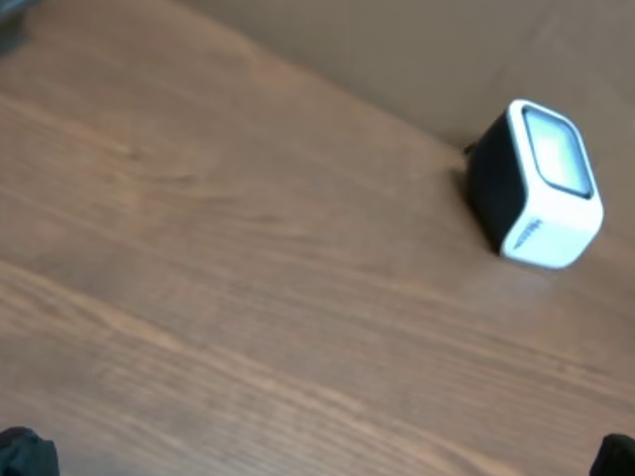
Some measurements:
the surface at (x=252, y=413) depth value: 246mm
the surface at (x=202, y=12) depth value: 549mm
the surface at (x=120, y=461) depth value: 205mm
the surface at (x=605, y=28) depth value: 517mm
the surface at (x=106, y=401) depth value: 220mm
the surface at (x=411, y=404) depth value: 295mm
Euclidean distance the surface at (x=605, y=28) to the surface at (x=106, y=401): 525mm
